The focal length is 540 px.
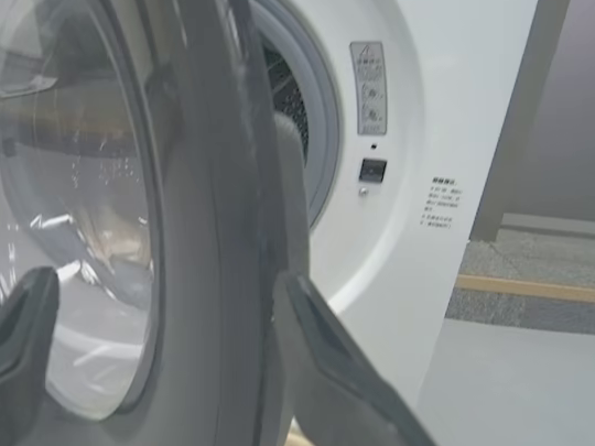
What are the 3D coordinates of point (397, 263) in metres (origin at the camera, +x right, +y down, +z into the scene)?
(0.093, 0.040, 0.547)

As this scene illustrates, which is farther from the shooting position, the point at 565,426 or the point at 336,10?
the point at 565,426

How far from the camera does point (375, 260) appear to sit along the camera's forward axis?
21.74 inches

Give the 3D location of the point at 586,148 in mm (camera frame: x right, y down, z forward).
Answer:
(757, -199, 1603)

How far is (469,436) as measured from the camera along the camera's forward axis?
37.52 inches

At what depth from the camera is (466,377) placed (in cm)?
112.4

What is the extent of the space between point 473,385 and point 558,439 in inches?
6.25

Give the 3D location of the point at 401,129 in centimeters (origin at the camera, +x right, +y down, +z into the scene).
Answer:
(9.1, -8.3, 51.4)

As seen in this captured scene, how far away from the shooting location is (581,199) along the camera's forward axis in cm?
164.7

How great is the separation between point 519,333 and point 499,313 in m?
0.058

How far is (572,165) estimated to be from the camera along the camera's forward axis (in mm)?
1618

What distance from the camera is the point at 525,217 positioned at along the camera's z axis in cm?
166.2

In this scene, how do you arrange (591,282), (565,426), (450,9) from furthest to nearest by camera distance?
(591,282)
(565,426)
(450,9)

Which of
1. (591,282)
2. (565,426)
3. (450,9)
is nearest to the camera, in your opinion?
(450,9)

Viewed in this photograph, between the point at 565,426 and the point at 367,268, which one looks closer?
the point at 367,268

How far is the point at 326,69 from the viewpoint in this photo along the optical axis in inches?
19.33

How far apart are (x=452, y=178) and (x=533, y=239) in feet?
3.842

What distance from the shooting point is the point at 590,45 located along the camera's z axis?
1.513m

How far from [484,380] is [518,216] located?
671mm

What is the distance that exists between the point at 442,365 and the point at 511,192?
63.5cm

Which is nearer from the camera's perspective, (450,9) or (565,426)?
(450,9)

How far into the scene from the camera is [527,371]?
1183 mm

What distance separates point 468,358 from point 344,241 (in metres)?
0.747
